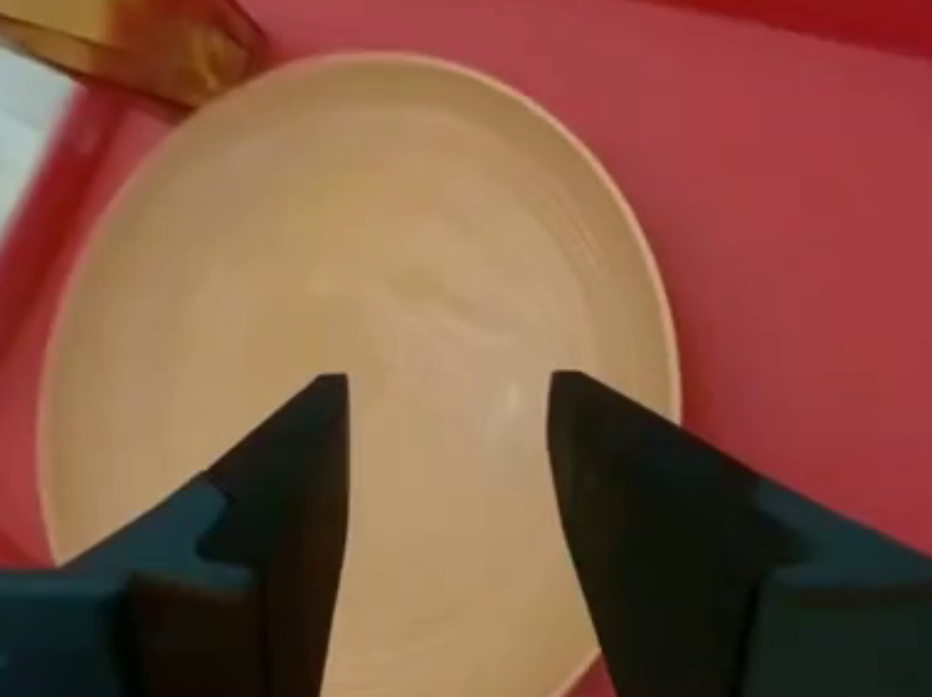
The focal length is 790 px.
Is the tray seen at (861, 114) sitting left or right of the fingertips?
Right.
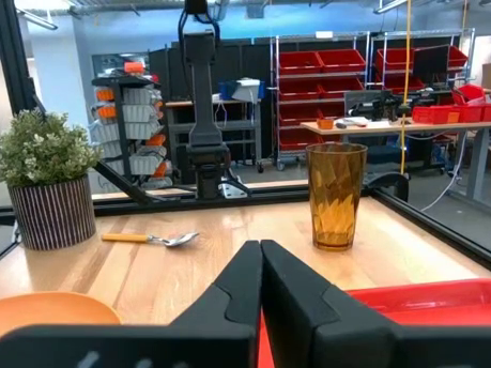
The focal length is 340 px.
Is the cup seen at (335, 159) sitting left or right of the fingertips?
Right.
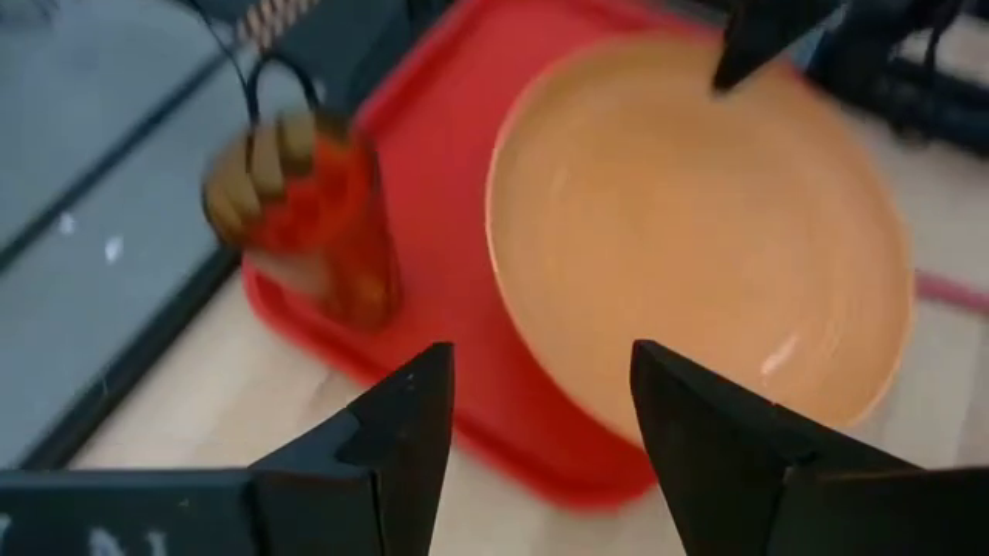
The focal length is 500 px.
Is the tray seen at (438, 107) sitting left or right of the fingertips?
Left.
